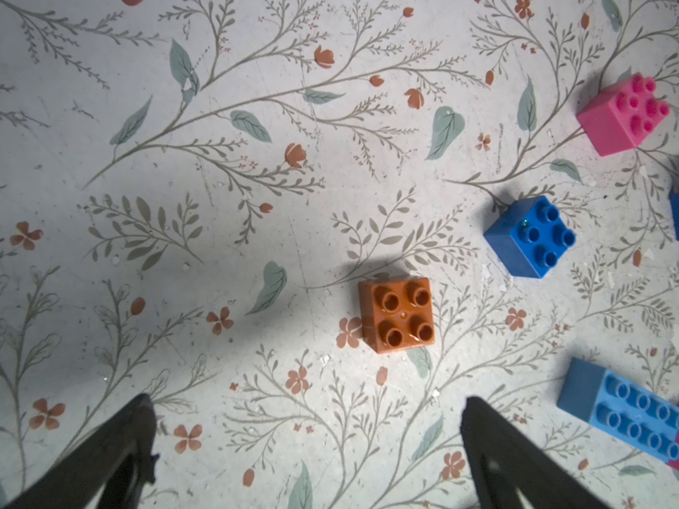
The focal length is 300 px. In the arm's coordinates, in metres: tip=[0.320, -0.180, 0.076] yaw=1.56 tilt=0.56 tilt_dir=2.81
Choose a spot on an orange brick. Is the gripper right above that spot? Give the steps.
Orange brick: at (395, 299)
Where the gripper would land: (294, 354)
Error right in the image ≈ 0.046 m
Error up in the image ≈ 0.027 m
Image right, in the arm's axes = (cos(yaw), sin(yaw)) = (cos(1.56), sin(1.56)) = (0.011, 1.000)
Image up, in the arm's axes = (-sin(yaw), cos(yaw)) = (-1.000, 0.011)
Move = error right · image right + error up · image up = 0.046 · (0.011, 1.000) + 0.027 · (-1.000, 0.011) = (-0.026, 0.046) m
Goal = tip + move = (0.320, -0.180) + (-0.026, 0.046) = (0.294, -0.134) m
Length of the move = √((-0.026)² + 0.046²) = 0.053 m
Lined up (within 0.02 m)? 0.053 ≥ 0.02, so no
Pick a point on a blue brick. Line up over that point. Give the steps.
Blue brick: at (598, 397)
Where the gripper would land: (294, 354)
Error right in the image ≈ 0.173 m
Error up in the image ≈ -0.028 m
Image right, in the arm's axes = (cos(yaw), sin(yaw)) = (cos(1.56), sin(1.56)) = (0.011, 1.000)
Image up, in the arm's axes = (-sin(yaw), cos(yaw)) = (-1.000, 0.011)
Move = error right · image right + error up · image up = 0.173 · (0.011, 1.000) + (-0.028) · (-1.000, 0.011) = (0.030, 0.173) m
Goal = tip + move = (0.320, -0.180) + (0.030, 0.173) = (0.350, -0.007) m
Length of the move = √(0.030² + 0.173²) = 0.176 m
Already lined up (within 0.02 m)? 0.176 ≥ 0.02, so no
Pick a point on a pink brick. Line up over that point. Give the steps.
Pink brick: at (625, 113)
Where the gripper would land: (294, 354)
Error right in the image ≈ 0.193 m
Error up in the image ≈ 0.126 m
Image right, in the arm's axes = (cos(yaw), sin(yaw)) = (cos(1.56), sin(1.56)) = (0.011, 1.000)
Image up, in the arm's axes = (-sin(yaw), cos(yaw)) = (-1.000, 0.011)
Move = error right · image right + error up · image up = 0.193 · (0.011, 1.000) + 0.126 · (-1.000, 0.011) = (-0.124, 0.194) m
Goal = tip + move = (0.320, -0.180) + (-0.124, 0.194) = (0.196, 0.014) m
Length of the move = √((-0.124)² + 0.194²) = 0.230 m
Already lined up (within 0.02 m)? 0.230 ≥ 0.02, so no
